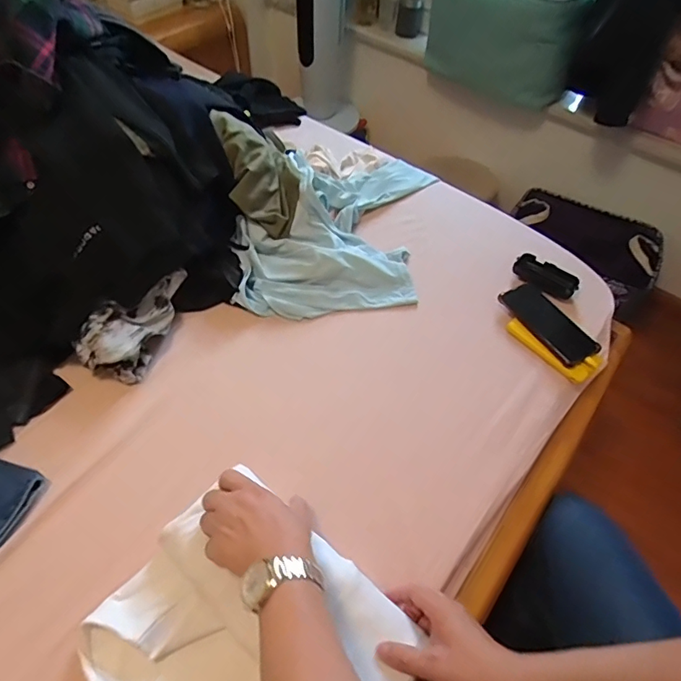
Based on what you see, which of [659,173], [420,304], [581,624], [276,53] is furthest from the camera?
[276,53]

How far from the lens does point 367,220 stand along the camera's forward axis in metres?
0.91

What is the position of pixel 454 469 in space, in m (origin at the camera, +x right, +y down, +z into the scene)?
(0.182, 0.206, 0.753)

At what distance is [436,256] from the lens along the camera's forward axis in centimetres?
83.7

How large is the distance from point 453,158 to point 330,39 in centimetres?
56.2

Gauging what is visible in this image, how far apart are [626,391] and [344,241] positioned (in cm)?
89.6

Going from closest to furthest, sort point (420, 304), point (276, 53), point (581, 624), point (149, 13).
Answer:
point (581, 624) < point (420, 304) < point (149, 13) < point (276, 53)

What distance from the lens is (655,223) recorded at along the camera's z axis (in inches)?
52.27

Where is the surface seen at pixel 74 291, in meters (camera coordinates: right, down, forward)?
(-0.383, -0.070, 0.679)

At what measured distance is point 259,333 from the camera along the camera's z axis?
0.78m

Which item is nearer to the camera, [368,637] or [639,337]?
[368,637]

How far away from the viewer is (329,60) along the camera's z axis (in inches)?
59.14

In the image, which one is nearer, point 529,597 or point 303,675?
point 303,675

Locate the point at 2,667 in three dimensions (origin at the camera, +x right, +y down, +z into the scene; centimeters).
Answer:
(-40.9, 39.6, 57.1)

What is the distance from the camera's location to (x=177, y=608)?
509 mm

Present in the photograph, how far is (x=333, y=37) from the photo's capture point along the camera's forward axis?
4.856 ft

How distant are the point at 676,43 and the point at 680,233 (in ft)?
1.58

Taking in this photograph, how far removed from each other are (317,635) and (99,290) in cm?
54.8

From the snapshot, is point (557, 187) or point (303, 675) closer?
point (303, 675)

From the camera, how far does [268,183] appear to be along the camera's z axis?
0.81 m

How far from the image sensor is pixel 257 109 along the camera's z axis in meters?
1.07

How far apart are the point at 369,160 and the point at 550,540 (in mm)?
781

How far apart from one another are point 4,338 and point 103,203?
23.1 centimetres
